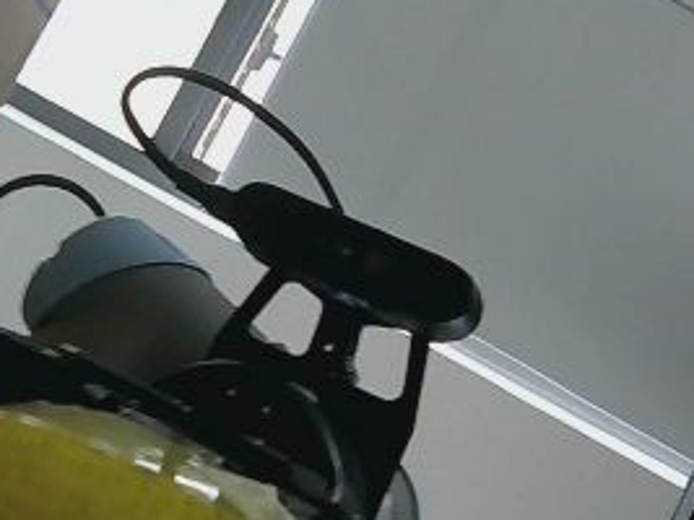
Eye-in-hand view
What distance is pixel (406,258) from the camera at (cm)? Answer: 36.2 centimeters
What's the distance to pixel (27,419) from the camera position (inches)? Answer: 5.0 inches
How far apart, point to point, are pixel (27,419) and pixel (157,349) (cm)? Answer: 27.6 centimeters
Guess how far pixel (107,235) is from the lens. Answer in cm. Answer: 45.5 centimeters
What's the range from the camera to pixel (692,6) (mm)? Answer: 1453 millimeters
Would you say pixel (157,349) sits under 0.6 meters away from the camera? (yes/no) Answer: yes
